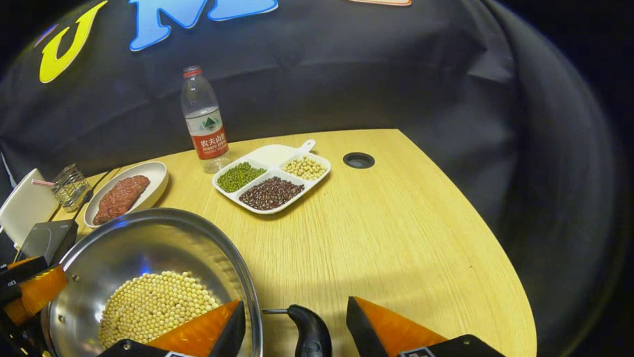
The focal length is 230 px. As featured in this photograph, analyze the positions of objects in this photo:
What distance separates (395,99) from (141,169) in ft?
1.992

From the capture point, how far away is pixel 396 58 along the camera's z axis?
0.409 metres

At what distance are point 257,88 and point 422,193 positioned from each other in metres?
0.391

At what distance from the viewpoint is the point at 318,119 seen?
0.495 metres

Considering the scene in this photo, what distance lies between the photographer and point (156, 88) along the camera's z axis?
38.6cm

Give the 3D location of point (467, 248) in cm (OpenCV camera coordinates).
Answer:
(18.4, 8.4, 21.0)

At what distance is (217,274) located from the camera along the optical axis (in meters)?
0.166

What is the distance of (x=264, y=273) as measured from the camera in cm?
20.3

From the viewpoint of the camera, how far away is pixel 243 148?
46.6 centimetres

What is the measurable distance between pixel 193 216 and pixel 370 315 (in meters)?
0.176

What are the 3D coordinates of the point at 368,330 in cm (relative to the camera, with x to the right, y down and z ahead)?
(3.1, 8.9, 9.0)

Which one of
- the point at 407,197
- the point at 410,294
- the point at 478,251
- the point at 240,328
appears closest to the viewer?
the point at 240,328

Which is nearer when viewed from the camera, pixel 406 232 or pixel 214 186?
pixel 406 232

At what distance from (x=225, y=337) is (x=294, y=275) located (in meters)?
0.126

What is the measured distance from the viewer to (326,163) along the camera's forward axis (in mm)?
351

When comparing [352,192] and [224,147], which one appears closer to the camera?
[352,192]

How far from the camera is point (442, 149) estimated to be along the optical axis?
0.521 m

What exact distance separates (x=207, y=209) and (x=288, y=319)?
0.220 meters

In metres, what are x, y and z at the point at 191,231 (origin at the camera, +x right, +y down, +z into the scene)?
(-0.117, 0.053, 0.179)

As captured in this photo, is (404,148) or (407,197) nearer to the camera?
(407,197)

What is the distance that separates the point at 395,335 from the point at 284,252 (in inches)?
6.47

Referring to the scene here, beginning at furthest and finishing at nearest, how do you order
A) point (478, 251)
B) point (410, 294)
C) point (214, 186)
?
point (214, 186), point (478, 251), point (410, 294)

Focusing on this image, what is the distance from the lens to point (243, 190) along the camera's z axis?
1.006 ft
